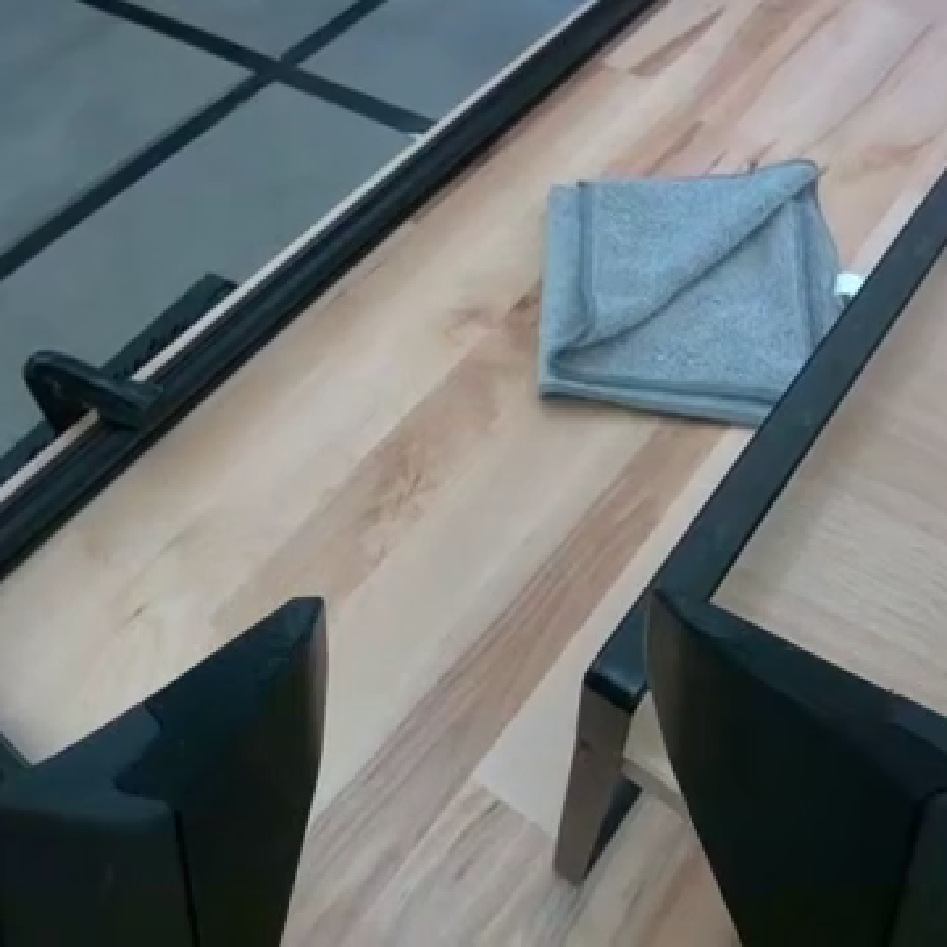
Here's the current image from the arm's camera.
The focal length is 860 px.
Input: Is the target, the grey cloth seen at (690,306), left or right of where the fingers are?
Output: right
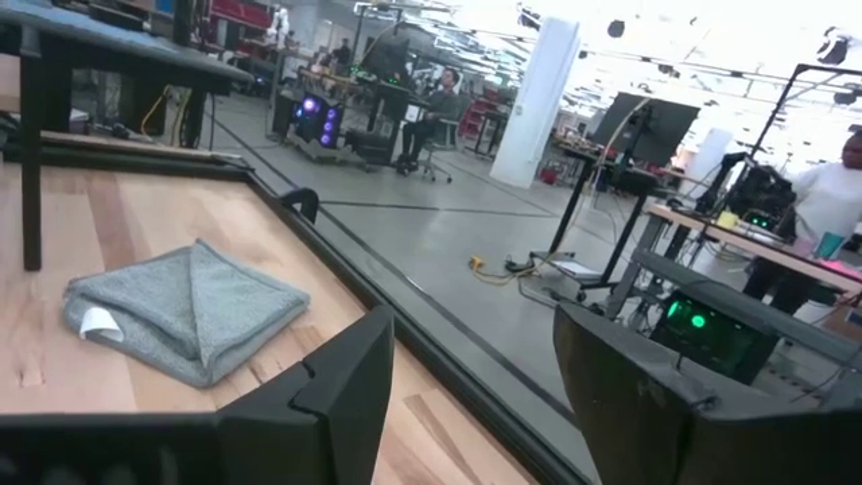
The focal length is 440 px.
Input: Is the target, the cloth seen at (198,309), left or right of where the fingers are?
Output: left
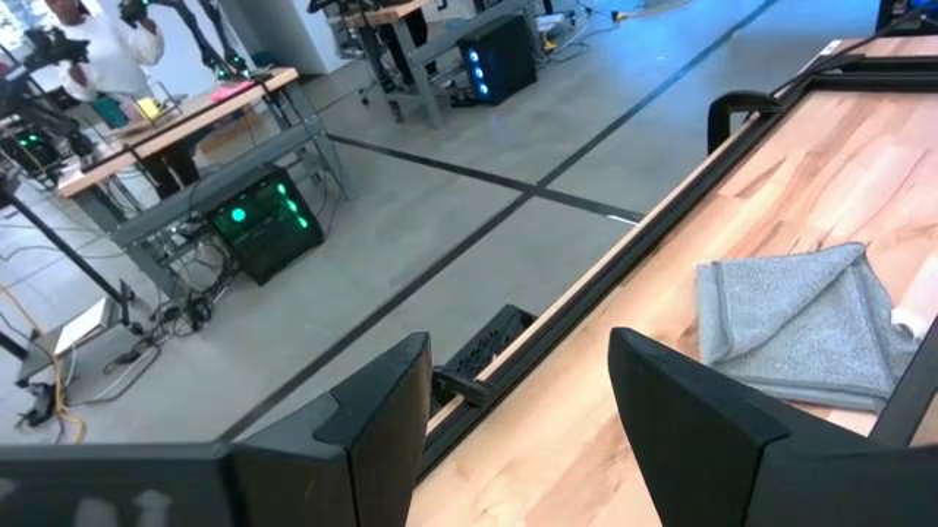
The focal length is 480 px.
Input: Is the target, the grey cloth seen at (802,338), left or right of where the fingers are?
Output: right
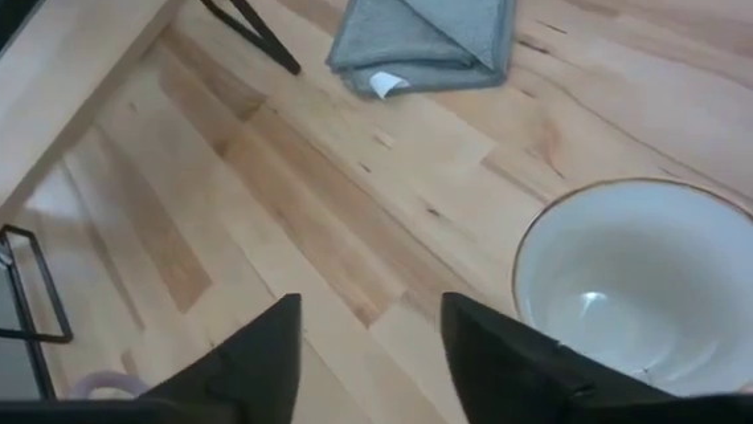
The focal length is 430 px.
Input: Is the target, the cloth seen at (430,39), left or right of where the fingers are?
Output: right
